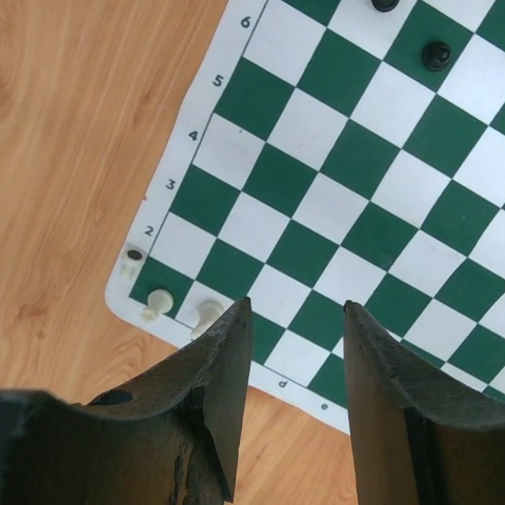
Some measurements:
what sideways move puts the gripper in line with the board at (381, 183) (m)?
Right: 0.051 meters.

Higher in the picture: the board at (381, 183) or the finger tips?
The board at (381, 183).

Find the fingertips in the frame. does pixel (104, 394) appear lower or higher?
Lower.

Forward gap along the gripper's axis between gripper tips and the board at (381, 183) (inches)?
5.4 inches.

